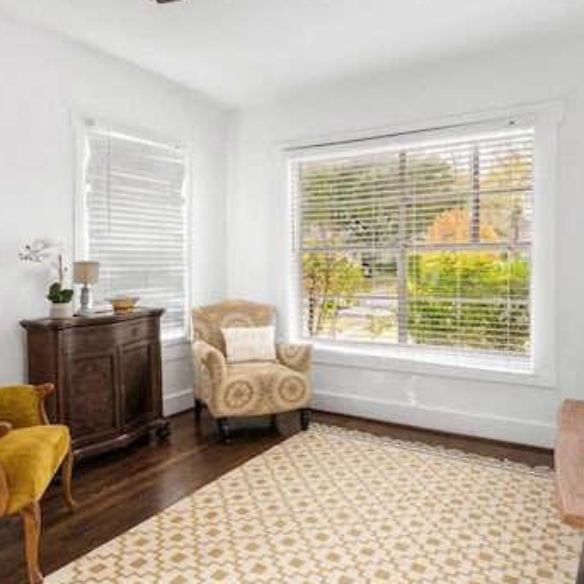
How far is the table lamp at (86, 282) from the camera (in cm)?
346.5
